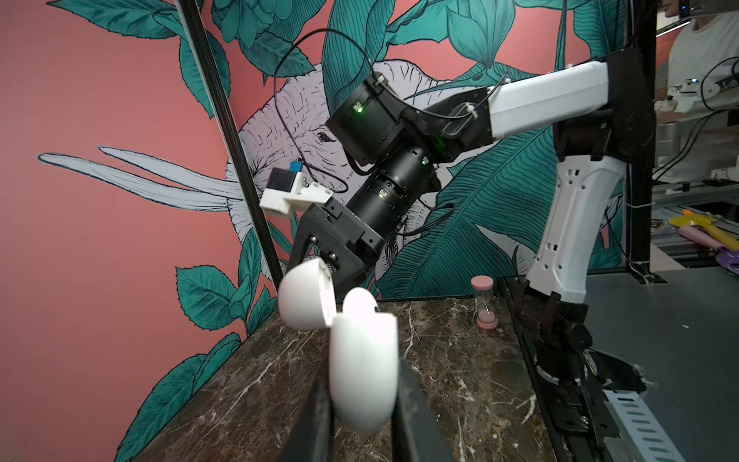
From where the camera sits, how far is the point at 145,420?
552mm

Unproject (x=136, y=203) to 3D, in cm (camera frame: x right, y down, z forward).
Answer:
(-51.9, -4.2, 59.7)

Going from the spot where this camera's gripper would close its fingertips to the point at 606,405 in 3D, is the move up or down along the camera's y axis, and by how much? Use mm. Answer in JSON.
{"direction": "down", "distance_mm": 197}

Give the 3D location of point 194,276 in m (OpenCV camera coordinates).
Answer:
(-0.449, 0.133, 0.695)

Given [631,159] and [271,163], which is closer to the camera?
[631,159]

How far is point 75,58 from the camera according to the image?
0.533 m

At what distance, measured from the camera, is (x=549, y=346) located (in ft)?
1.329

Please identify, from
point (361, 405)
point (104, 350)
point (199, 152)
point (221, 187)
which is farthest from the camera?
point (221, 187)

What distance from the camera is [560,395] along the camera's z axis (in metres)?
0.390

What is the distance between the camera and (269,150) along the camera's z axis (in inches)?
32.91

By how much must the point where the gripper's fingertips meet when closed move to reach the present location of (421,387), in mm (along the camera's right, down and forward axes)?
(111, 233, 386)

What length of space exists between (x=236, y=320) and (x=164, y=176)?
1.400ft

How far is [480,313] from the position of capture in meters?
0.584

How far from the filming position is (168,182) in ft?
2.197

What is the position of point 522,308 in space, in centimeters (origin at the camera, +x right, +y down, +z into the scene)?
(25.7, 12.8, 41.5)

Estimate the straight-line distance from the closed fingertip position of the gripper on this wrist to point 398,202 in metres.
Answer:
0.192

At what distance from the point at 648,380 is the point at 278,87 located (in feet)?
3.192

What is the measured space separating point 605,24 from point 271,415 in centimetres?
98.3

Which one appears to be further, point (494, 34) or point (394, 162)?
point (494, 34)

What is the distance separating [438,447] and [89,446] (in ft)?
2.420

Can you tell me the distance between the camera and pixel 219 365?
0.721 meters

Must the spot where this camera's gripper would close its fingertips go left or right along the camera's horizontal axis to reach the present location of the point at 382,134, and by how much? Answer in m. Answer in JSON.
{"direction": "right", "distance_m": 0.021}

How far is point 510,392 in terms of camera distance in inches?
16.89

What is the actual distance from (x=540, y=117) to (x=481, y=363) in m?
0.411

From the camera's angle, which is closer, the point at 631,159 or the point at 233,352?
the point at 631,159

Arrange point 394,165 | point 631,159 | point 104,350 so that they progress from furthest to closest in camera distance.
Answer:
point 104,350 → point 631,159 → point 394,165

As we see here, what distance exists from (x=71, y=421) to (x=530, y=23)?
113.8 cm
